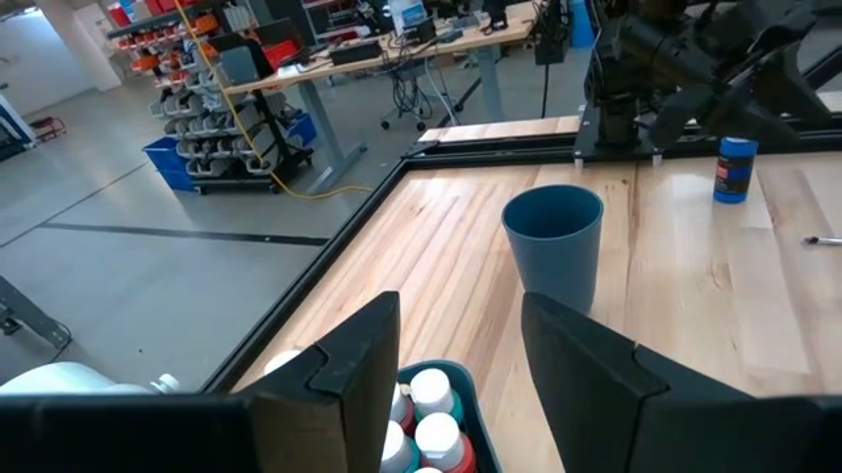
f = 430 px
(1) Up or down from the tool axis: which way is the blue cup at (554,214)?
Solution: down
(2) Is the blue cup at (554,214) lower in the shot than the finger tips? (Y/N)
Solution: N
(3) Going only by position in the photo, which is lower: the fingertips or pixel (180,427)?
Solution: pixel (180,427)
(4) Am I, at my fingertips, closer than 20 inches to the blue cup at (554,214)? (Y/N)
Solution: Y
